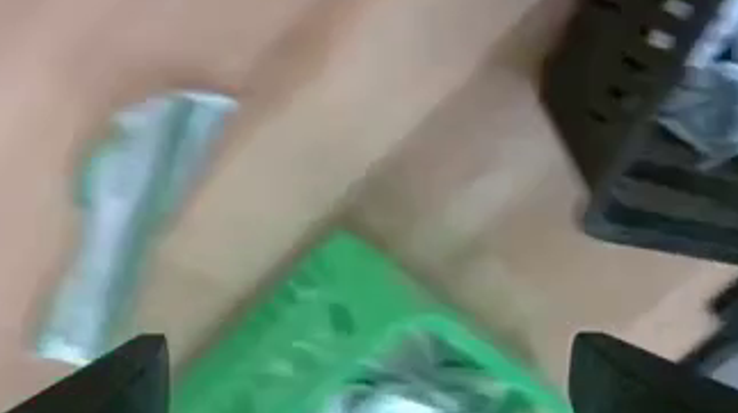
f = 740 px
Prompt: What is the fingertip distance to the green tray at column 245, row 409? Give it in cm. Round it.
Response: 7 centimetres

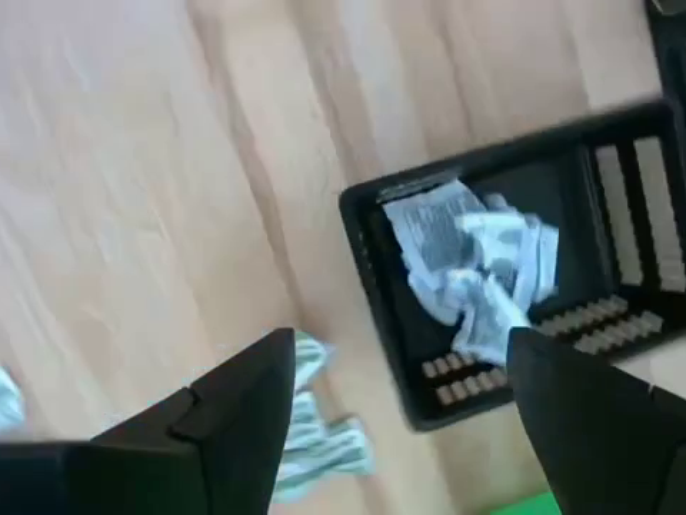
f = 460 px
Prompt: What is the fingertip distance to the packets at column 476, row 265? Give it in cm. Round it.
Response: 13 centimetres

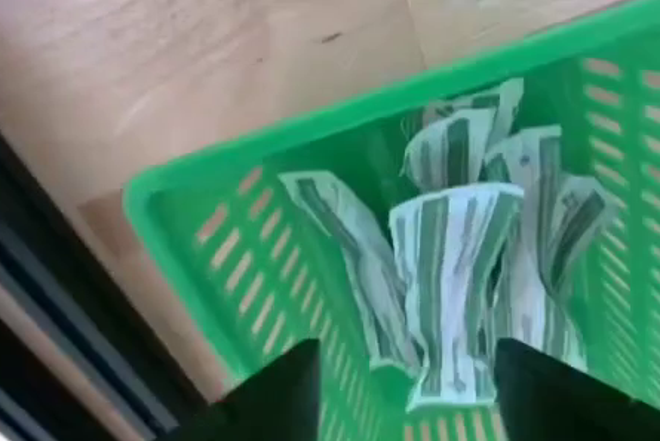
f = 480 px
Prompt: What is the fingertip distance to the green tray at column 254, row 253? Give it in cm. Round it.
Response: 5 centimetres

